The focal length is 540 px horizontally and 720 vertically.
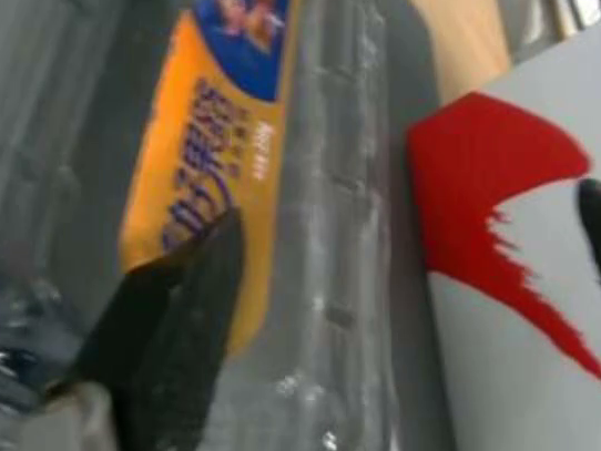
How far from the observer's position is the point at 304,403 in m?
0.195

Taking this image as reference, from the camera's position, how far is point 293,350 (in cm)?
19.8

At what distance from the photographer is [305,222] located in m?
0.224

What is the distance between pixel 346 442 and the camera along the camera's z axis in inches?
8.15
